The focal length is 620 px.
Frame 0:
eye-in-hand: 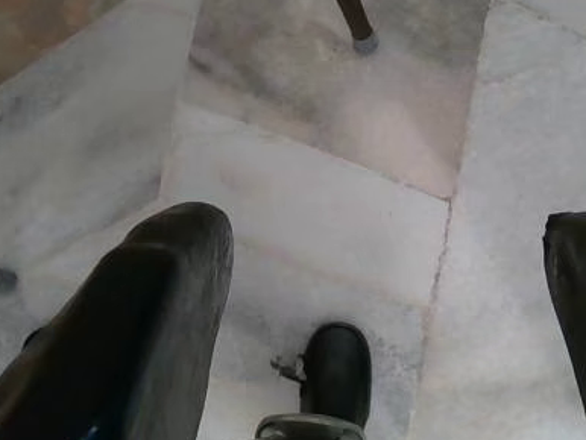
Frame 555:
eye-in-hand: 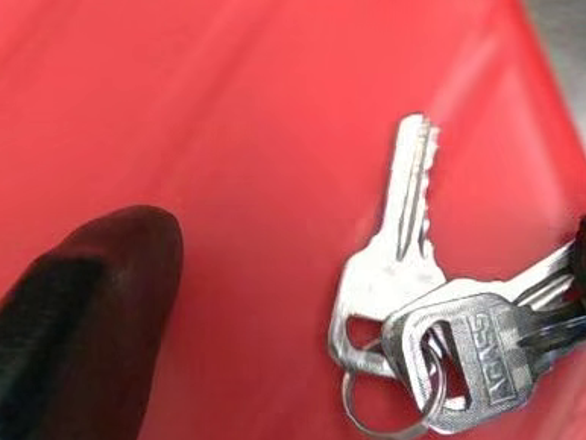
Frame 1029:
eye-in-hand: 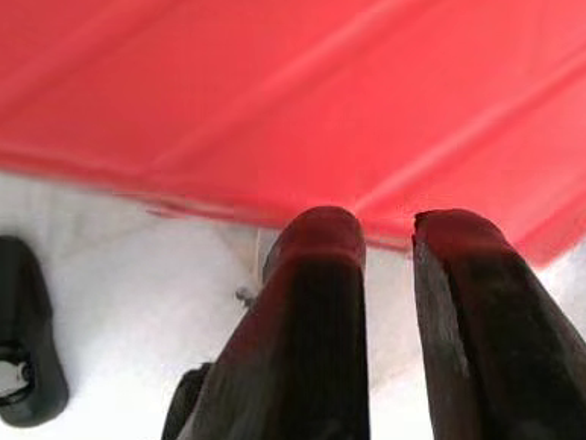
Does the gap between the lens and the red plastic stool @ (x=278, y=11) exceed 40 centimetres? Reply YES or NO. NO
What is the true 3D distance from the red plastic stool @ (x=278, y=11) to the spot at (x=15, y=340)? about 53.6 centimetres
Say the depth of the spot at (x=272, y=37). about 20.4 centimetres
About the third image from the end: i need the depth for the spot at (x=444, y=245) about 64.9 centimetres
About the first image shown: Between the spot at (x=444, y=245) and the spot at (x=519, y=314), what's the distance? about 10.9 centimetres
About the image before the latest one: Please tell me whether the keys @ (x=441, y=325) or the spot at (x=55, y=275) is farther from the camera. the keys @ (x=441, y=325)
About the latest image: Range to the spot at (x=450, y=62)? about 20.1 centimetres
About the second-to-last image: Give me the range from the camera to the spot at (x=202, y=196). about 11.2 centimetres
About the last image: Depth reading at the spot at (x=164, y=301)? about 65.2 centimetres
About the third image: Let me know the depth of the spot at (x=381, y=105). about 20.3 centimetres
